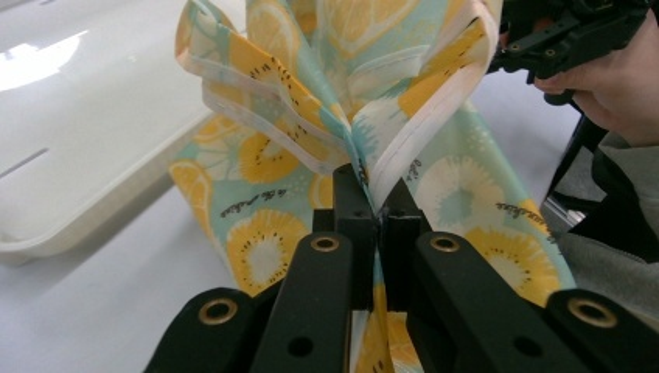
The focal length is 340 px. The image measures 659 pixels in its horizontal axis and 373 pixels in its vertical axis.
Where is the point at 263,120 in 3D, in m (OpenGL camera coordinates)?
(-0.030, 0.031, -0.158)

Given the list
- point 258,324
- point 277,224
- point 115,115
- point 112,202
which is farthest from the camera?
point 115,115

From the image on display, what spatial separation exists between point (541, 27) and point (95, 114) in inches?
14.10

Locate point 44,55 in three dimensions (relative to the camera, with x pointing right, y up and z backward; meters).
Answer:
(-0.231, 0.106, -0.272)

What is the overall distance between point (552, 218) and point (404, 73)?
1499 millimetres

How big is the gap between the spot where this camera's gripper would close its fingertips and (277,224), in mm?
84

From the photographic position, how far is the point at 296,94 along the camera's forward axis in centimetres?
12.4

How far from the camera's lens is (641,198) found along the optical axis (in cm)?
34.1

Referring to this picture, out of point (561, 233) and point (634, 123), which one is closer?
point (634, 123)

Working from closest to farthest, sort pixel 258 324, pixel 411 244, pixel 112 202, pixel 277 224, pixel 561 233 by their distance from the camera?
pixel 258 324, pixel 411 244, pixel 277 224, pixel 112 202, pixel 561 233

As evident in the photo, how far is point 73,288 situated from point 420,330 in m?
0.231

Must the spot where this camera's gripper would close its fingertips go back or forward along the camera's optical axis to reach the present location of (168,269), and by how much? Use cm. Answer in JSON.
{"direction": "forward", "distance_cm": 12.1}

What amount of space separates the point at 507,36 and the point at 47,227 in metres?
0.371

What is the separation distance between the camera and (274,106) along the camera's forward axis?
0.149 meters

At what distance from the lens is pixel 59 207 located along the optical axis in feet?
0.748

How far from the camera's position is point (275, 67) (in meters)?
0.127

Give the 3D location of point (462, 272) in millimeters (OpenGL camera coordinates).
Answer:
(26, -17, -64)

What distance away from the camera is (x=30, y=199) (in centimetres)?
22.5

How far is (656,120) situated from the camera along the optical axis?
0.281 meters

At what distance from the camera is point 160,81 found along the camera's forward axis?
29.3cm

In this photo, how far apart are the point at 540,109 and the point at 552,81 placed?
7.88 inches

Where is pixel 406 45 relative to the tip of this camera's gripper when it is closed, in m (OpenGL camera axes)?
(0.016, 0.054, -0.002)

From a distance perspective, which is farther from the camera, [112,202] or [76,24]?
[76,24]

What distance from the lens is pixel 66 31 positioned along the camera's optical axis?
28.6 cm

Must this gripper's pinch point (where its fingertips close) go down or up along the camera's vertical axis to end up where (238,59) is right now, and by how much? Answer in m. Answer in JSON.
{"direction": "up", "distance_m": 0.057}

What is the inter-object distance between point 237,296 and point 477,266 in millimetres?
46
